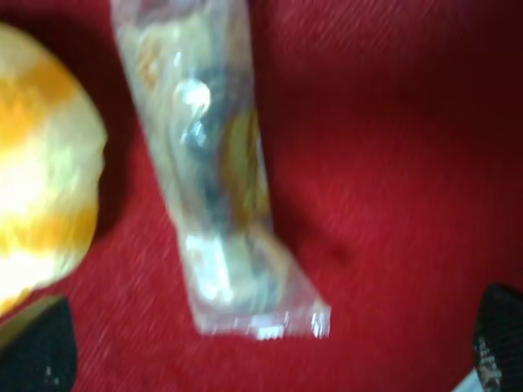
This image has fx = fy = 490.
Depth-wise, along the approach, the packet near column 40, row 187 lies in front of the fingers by 3.9 cm.
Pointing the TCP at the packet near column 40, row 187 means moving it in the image up.
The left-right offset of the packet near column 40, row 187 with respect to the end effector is 7.1 cm to the left.
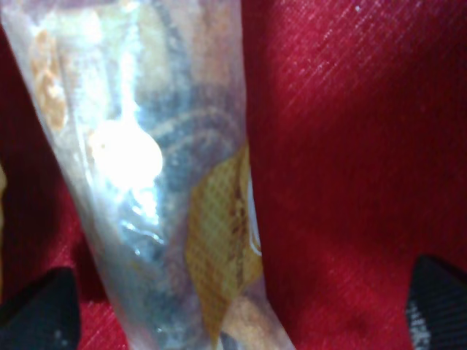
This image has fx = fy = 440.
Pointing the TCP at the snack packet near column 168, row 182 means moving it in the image up.
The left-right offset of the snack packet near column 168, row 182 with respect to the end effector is 1.5 cm to the left.
